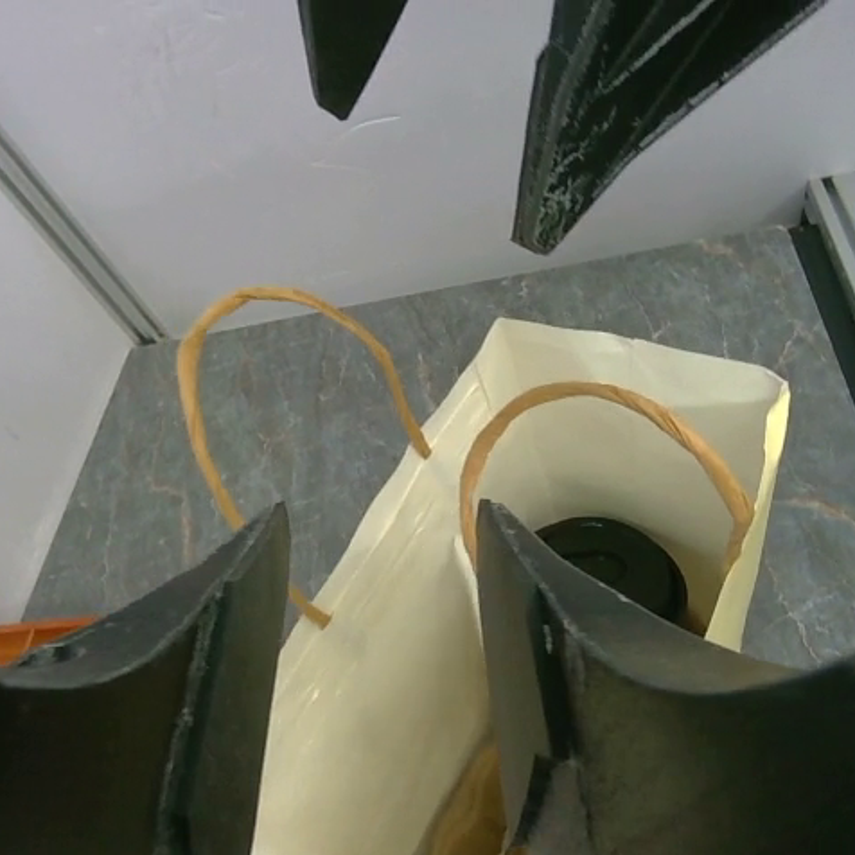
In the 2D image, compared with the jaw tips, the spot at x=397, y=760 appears lower.
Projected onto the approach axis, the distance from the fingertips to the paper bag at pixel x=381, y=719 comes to 17 millimeters.
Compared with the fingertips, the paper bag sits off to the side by 2 millimeters to the left.
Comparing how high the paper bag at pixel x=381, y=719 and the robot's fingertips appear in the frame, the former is lower.
